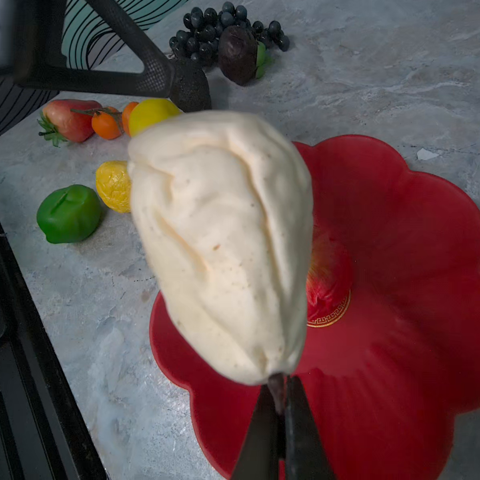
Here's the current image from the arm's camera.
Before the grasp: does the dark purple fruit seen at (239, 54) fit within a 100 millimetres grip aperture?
Yes.

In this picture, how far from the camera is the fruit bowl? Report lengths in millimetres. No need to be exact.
~216 millimetres.

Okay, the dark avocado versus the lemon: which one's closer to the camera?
The lemon.

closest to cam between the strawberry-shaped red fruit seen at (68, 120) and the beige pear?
The beige pear.

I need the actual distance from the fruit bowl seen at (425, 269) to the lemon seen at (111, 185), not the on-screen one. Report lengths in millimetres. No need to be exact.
~314 millimetres.

